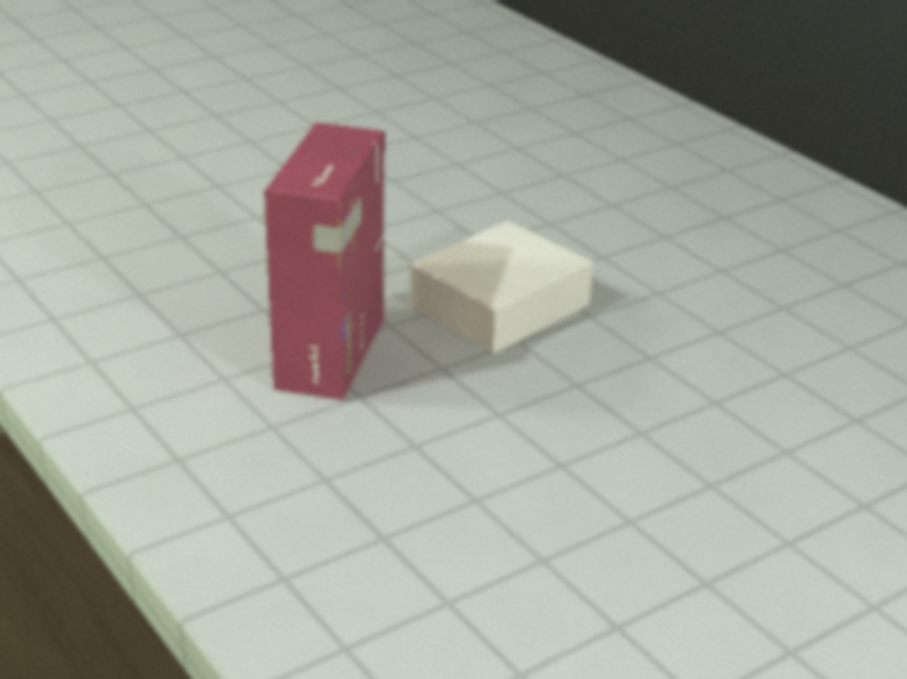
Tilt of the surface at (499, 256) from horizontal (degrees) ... 0 deg
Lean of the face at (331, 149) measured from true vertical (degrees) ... 90 deg
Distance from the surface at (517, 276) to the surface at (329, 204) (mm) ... 155 mm
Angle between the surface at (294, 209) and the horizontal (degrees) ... 90 deg
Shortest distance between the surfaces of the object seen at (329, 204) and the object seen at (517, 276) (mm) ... 21 mm
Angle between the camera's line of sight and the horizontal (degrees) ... 32 deg
